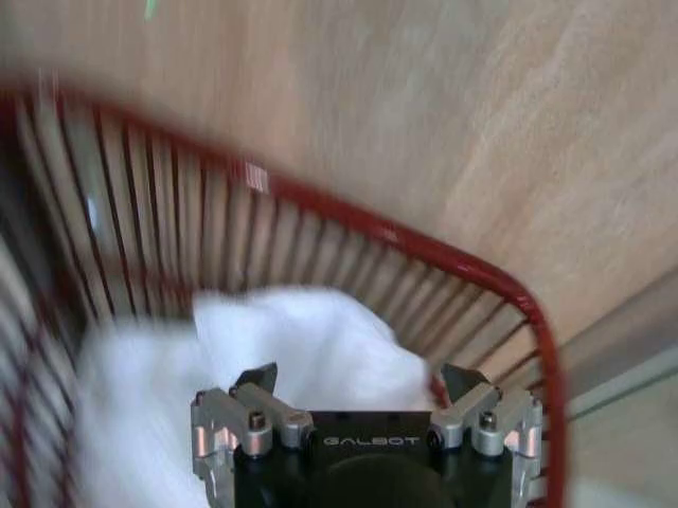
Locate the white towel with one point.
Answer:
[308, 339]

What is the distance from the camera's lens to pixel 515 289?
0.720 ft
